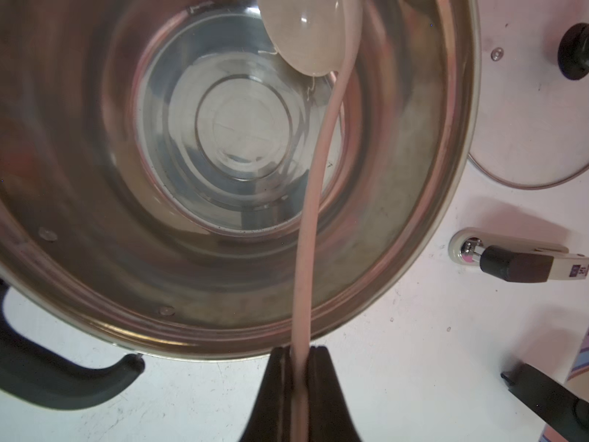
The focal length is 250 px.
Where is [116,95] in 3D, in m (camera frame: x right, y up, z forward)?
(-0.142, 0.094, 0.206)

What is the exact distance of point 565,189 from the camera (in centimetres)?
27.5

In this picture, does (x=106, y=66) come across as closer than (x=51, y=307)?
No

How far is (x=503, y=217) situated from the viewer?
0.274 meters

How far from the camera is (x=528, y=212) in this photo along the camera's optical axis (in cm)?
27.6

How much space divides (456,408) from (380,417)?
0.352ft

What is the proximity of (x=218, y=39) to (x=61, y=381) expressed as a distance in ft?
0.794

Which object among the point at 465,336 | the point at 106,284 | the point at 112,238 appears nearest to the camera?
the point at 106,284

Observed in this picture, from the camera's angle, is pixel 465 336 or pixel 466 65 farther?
pixel 465 336

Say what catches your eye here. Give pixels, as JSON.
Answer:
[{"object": "glass lid", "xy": [560, 126]}, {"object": "spoon", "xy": [317, 172]}]

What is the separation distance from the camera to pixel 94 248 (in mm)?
159

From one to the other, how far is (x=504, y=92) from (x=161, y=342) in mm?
363

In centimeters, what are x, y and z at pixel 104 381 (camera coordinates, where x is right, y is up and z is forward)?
(-9.9, -7.8, 13.5)

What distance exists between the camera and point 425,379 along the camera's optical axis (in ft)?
1.003

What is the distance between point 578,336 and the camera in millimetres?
318

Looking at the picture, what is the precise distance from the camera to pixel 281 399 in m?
0.068

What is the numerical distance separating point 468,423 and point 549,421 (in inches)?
3.95

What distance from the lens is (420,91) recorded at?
0.497 ft
